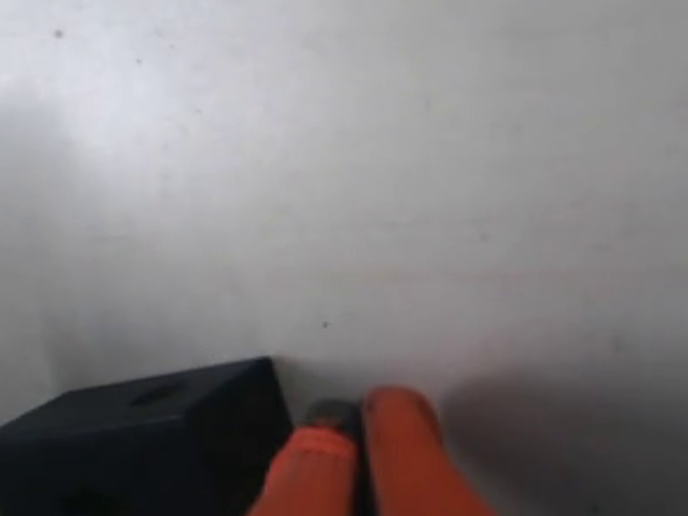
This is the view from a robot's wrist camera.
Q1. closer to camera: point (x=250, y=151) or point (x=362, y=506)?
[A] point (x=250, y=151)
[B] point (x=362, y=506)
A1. [B]

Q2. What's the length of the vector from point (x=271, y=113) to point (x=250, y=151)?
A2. 0.8 cm

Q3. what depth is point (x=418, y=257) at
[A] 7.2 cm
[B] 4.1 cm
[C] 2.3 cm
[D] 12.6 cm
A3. [D]

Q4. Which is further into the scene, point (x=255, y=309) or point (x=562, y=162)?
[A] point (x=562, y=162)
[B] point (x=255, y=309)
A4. [B]

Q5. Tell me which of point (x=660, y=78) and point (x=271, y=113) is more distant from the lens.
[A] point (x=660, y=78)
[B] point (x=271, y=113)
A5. [B]

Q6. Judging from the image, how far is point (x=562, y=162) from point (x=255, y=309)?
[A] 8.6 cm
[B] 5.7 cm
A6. [B]

